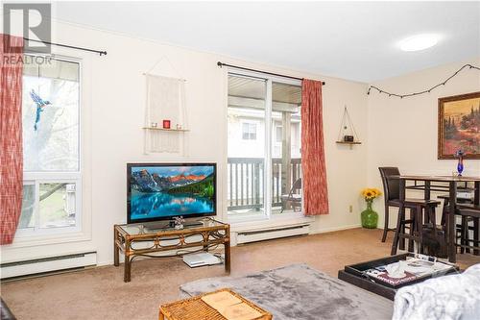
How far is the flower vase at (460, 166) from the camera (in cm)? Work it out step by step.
Edges: (460, 157), (460, 176)
Real size: about 23.0 cm
Apparent size = 176 - 157 = 19 px
Focal length: about 310 px
Distance from the camera = focal length * real size / apparent size = 310 * 23.0 / 19 = 375.3 cm
